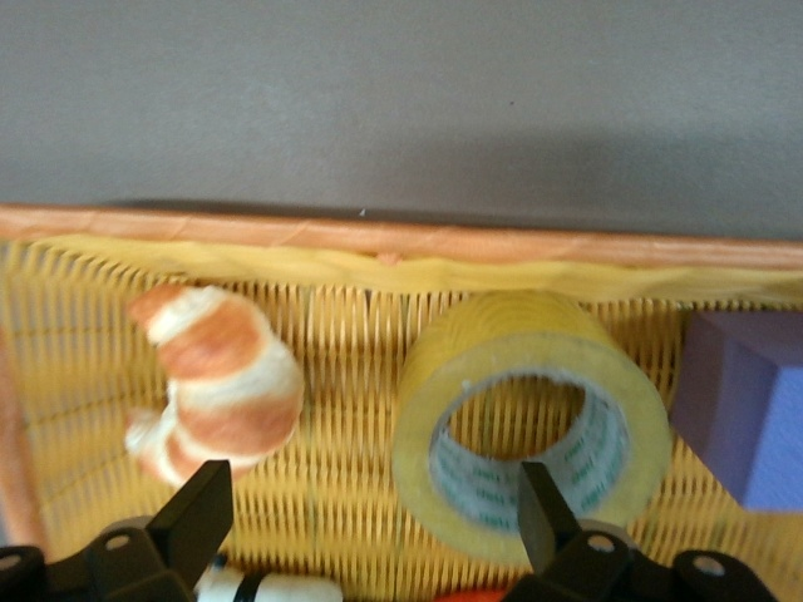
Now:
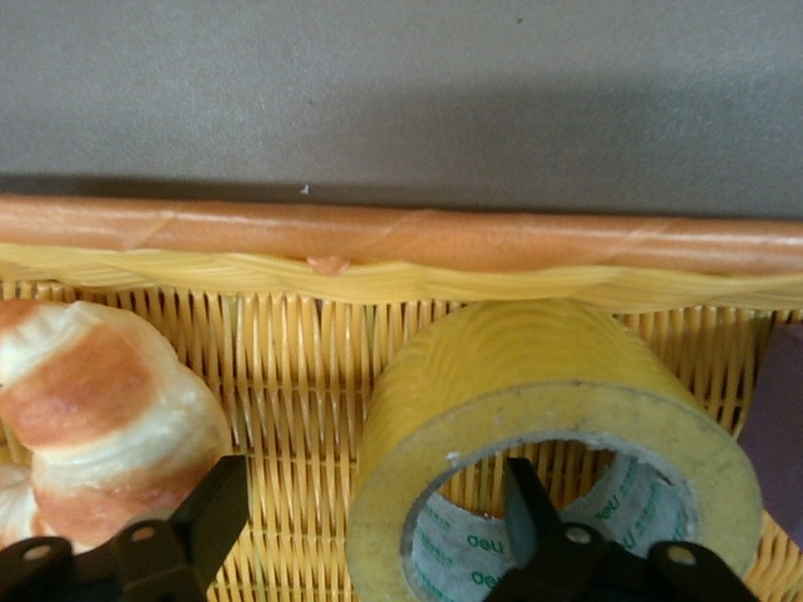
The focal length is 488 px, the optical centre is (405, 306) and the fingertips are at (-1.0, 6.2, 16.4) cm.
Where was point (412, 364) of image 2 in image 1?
[435, 334]
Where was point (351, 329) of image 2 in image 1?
[391, 312]
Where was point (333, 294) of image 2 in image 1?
[380, 285]
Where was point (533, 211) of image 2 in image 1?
[522, 229]
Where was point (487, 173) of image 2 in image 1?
[489, 203]
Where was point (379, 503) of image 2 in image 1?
[416, 417]
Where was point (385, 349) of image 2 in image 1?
[415, 327]
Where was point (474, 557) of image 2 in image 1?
[478, 481]
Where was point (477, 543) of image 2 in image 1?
[480, 473]
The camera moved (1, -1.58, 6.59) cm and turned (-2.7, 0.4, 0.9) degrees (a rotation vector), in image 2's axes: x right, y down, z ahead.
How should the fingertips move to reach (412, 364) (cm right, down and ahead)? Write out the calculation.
Same point in image 1: (435, 334)
Lens distortion: small
Without the rotation = (435, 334) rotated by (2.7, -0.4, -0.9) degrees = (432, 311)
Parallax in y = 311 - 364 = -53 px
Pixels from centre = 311 - 306 = 5 px
Depth = (focal length * move down - pixels from centre * move ahead) / parallax = (488 * (-1.58) - 5 * 6.59) / (-53) = (-771.04 - 32.95) / (-53) = -803.99 / (-53) = 15.2 cm
Right of the camera = (x - centre x) * depth / focal length = (412 - 405) * 15.2 / 488 = 0.2 cm
Down from the camera = (y - centre y) * depth / focal length = (364 - 306) * 15.2 / 488 = 1.8 cm
Offset = (right, down, depth) - fingertips = (0.2, 1.8, 15.2) - (-1.0, 6.2, 16.4) = (1.2, -4.4, -1.2) cm
Between the fingers? no
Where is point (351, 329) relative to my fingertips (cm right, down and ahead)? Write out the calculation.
Same point in image 1: (391, 312)
Lens distortion: small
Without the rotation = (391, 312) rotated by (2.7, -0.4, -0.9) degrees = (387, 289)
Parallax in y = 289 - 329 = -40 px
Pixels from centre = 289 - 306 = -17 px
Depth = (focal length * move down - pixels from centre * move ahead) / parallax = (488 * (-1.58) - (-17) * 6.59) / (-40) = (-771.04 - (-112.03)) / (-40) = -659.01 / (-40) = 16.5 cm
Right of the camera = (x - centre x) * depth / focal length = (351 - 405) * 16.5 / 488 = -1.8 cm
Down from the camera = (y - centre y) * depth / focal length = (329 - 306) * 16.5 / 488 = 0.8 cm
Offset = (right, down, depth) - fingertips = (-1.8, 0.8, 16.5) - (-1.0, 6.2, 16.4) = (-0.8, -5.4, 0.1) cm
Between the fingers? no
